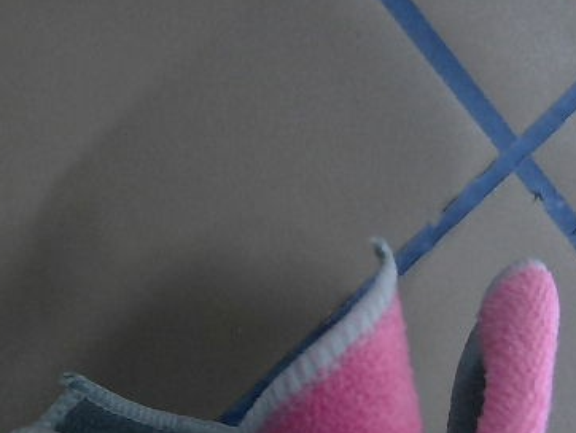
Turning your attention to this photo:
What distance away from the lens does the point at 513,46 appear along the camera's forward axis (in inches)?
12.06

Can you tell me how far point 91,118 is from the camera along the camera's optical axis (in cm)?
28.3

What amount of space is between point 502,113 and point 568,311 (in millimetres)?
97

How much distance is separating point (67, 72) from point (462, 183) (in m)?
0.161

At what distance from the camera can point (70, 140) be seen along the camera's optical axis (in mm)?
283

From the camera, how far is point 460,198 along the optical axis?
312mm

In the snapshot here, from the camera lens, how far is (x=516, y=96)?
310 mm

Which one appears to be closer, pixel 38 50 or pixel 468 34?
pixel 38 50

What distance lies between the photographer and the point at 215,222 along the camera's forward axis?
296 mm

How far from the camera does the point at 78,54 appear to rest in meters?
0.279

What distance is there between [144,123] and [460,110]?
12.7cm

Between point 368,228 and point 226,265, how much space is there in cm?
6.0

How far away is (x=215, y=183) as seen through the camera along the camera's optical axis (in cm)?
29.4

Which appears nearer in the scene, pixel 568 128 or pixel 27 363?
pixel 27 363

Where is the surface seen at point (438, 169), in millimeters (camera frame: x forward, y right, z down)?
(309, 63, -20)

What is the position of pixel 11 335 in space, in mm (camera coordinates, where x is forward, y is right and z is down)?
(290, -107, 46)

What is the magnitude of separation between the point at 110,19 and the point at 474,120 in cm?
14.7

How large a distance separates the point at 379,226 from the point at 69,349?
134 millimetres

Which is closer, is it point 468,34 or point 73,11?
point 73,11

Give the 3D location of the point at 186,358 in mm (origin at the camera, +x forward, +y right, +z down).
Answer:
(303, -41, 59)

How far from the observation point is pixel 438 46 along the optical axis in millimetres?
301
